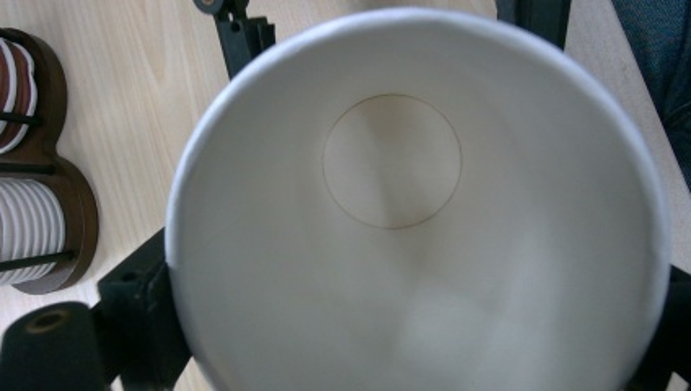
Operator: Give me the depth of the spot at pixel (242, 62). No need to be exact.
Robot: Around 88 mm
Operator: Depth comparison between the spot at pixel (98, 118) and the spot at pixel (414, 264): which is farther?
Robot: The spot at pixel (98, 118)
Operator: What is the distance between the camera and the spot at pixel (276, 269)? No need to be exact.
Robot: Around 108 mm
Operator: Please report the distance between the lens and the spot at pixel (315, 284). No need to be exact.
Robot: Around 126 mm
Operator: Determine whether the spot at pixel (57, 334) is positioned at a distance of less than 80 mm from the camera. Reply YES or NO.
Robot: YES
